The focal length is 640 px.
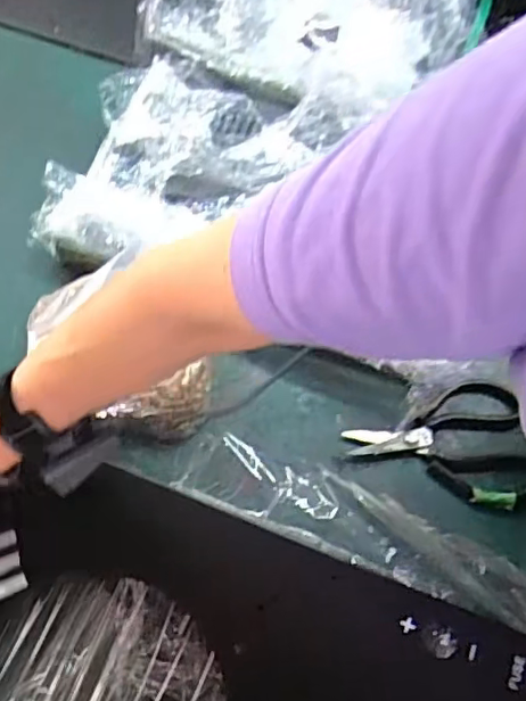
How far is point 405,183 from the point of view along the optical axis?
0.858 ft

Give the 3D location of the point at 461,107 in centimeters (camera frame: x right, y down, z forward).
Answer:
(6.1, -7.6, 24.2)

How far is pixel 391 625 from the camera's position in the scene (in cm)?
49.1

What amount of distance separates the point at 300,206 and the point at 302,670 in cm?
34.8

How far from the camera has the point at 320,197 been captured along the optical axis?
0.29 metres

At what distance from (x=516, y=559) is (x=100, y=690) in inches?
14.12

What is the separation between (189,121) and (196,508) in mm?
399

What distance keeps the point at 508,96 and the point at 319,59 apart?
541 millimetres

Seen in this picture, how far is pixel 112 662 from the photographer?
1.487 ft

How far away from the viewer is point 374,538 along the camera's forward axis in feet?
1.82

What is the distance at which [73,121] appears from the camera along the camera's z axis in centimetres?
77.1

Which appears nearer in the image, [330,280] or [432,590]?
[330,280]

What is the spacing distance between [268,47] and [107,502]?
57.1cm

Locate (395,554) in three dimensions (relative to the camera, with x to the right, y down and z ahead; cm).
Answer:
(10.6, 17.5, 54.9)

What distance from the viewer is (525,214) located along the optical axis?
0.23 metres

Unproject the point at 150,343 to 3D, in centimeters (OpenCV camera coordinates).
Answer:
(-6.6, -0.2, 36.4)

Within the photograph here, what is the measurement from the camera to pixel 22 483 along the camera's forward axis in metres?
0.47

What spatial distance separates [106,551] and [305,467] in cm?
19.4

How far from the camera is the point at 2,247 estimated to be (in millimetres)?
709
